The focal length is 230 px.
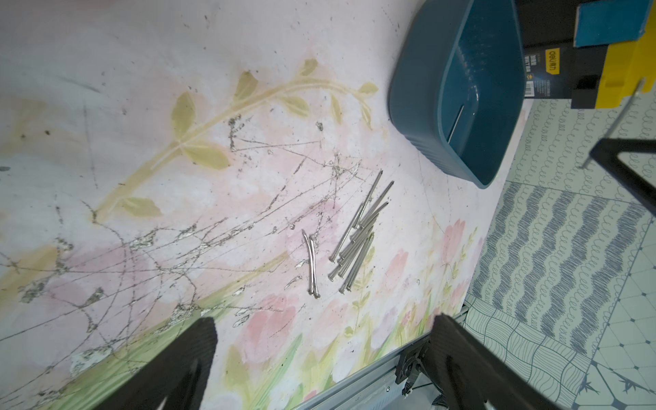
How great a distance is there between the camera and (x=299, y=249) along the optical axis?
0.760 ft

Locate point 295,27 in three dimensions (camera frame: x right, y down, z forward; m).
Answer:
(-0.021, -0.121, 0.173)

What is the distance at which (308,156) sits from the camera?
0.210 meters

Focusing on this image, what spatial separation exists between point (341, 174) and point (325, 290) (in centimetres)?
13.0

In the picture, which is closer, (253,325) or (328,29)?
(328,29)

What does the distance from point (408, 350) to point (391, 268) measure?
0.238 m

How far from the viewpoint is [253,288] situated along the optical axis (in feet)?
0.686

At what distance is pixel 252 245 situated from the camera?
19.7cm

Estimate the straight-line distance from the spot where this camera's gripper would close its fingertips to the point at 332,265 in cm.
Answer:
17.6

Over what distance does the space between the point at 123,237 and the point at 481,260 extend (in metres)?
0.884

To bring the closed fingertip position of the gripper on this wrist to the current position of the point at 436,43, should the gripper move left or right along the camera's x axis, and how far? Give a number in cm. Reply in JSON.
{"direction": "right", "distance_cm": 10.2}

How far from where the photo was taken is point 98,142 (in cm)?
12.3

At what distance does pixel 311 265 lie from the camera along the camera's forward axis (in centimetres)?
24.5

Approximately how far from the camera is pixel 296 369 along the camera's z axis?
276 mm

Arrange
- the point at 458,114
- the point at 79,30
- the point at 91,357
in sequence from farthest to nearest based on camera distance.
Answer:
the point at 458,114 > the point at 91,357 > the point at 79,30

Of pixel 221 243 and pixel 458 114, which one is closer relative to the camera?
pixel 221 243

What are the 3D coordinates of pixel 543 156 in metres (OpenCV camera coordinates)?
(0.624, -0.114, 0.652)

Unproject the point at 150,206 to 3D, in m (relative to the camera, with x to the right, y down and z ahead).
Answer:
(-0.109, 0.004, 0.145)

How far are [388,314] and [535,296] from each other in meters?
0.536

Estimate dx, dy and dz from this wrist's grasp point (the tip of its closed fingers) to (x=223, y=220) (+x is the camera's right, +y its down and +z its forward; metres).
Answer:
(-0.076, -0.035, 0.081)

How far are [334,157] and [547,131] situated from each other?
766mm

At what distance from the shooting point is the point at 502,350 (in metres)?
0.677

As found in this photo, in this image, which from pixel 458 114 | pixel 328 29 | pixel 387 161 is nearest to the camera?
pixel 328 29

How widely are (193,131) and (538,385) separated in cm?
95.1

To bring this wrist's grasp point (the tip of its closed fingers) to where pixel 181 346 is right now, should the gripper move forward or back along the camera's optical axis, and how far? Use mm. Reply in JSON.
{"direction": "back", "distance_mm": 18}

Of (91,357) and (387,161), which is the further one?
(387,161)

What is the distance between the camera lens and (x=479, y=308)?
0.730 m
